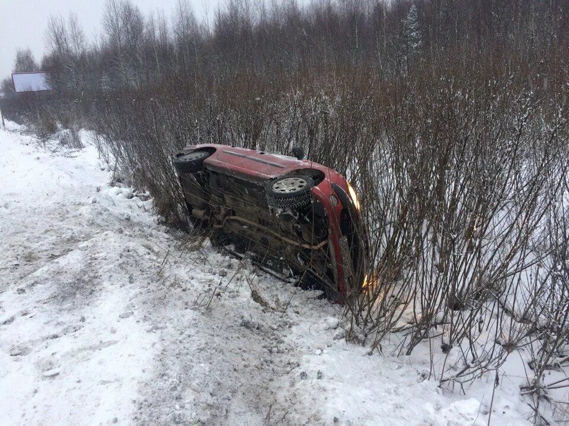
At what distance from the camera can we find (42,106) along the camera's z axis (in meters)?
29.8

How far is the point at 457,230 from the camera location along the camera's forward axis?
3451 mm

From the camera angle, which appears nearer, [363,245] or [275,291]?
[363,245]

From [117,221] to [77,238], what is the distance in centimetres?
90

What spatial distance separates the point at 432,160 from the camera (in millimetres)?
3537

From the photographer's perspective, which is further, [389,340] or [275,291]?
[275,291]

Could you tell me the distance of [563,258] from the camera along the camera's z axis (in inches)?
115

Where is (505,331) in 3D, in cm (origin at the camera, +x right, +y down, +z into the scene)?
(199, 107, 368)

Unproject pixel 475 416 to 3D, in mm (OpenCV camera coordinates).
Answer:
(1302, 1391, 2803)

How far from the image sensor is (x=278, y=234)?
4.51 m

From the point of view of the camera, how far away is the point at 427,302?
3.45 metres

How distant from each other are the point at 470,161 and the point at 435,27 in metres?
18.4

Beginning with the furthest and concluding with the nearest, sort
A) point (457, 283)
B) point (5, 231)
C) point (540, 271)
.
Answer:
1. point (5, 231)
2. point (540, 271)
3. point (457, 283)

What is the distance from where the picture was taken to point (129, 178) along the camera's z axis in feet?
29.4

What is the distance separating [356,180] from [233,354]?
10.1 feet

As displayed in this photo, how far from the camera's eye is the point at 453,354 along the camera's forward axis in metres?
3.50

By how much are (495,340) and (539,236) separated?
0.98 metres

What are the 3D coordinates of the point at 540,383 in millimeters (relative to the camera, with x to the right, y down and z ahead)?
(1877, 1252, 3004)

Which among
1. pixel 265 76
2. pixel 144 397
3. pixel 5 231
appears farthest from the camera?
pixel 265 76

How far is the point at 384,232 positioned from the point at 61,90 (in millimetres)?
39852

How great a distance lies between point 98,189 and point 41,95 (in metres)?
34.5

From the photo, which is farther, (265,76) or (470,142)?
(265,76)

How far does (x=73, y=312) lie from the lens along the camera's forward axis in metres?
3.92
